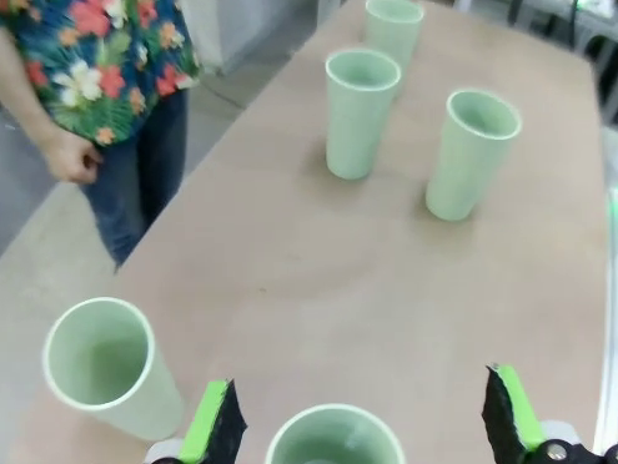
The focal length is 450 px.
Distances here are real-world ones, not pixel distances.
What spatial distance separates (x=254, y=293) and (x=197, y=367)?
0.107 meters

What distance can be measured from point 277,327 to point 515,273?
1.015 feet

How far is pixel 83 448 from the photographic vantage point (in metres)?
0.390

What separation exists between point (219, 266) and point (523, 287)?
15.03 inches

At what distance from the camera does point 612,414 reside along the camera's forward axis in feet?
1.838

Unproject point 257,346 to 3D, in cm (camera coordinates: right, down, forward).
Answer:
(-5.5, 12.2, 47.4)

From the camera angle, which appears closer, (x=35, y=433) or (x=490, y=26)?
(x=35, y=433)

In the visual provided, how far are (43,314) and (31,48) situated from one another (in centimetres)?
119.7

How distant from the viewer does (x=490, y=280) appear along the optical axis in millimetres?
537

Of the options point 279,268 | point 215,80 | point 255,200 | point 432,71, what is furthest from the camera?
point 215,80

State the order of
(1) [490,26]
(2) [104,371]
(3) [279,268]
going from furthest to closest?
(1) [490,26] > (3) [279,268] > (2) [104,371]

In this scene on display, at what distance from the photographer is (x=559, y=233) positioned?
1.925 feet

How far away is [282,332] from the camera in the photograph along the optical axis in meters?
0.486

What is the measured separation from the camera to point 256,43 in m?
2.524

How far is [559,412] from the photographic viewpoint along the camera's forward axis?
0.432 meters

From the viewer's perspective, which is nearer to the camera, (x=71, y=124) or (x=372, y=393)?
(x=372, y=393)

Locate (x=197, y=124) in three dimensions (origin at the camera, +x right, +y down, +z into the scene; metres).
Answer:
(-0.530, -0.517, 2.087)

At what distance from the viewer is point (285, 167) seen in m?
0.634

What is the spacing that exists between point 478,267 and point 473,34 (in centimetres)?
64.4

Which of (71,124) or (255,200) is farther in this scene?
(71,124)

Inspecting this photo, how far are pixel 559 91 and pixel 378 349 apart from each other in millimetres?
699

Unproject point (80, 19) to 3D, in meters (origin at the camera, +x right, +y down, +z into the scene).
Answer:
(-0.348, -0.327, 0.580)

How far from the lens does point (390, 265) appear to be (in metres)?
0.544
